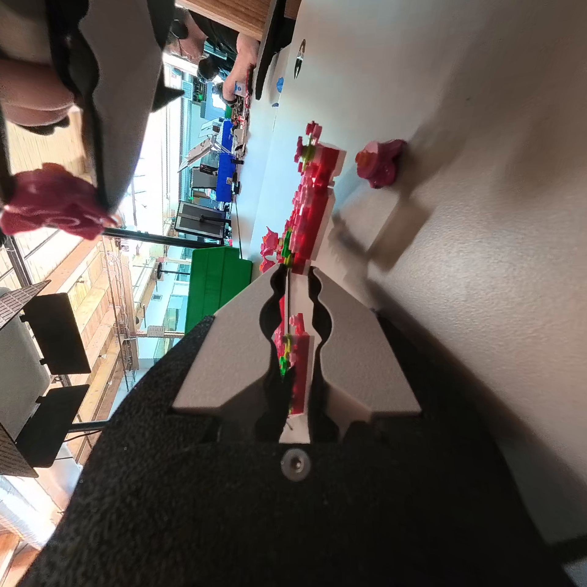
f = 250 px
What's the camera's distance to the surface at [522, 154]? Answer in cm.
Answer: 6.8cm
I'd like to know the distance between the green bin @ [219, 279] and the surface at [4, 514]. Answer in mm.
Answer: 4524mm
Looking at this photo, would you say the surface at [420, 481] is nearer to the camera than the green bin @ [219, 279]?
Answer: yes
